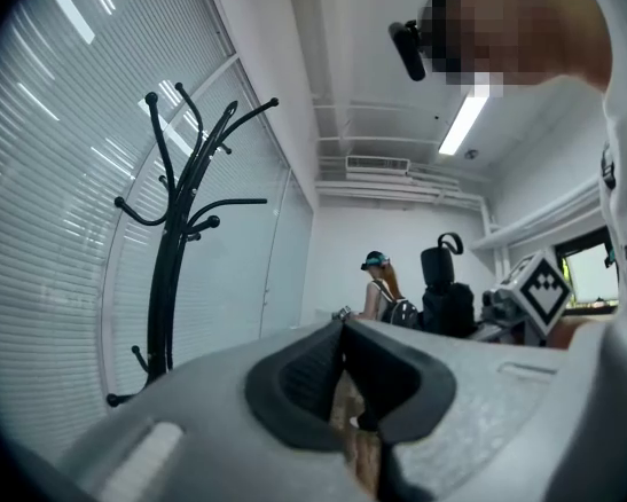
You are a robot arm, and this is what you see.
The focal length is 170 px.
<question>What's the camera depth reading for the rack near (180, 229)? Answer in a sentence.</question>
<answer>I'd say 0.32 meters.</answer>
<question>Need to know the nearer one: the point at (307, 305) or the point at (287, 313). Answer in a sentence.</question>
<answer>The point at (287, 313) is closer.</answer>
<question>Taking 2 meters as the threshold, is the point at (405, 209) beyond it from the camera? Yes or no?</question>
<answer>Yes</answer>
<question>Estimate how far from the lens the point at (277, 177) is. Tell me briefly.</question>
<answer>1.51 meters, roughly.</answer>
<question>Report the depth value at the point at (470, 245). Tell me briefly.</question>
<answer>Approximately 2.34 meters.</answer>
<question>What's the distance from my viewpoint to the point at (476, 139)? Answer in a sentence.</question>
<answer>The camera is 1.55 meters from the point at (476, 139).</answer>
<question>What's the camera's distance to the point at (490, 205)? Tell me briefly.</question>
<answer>Estimated at 2.07 meters.</answer>
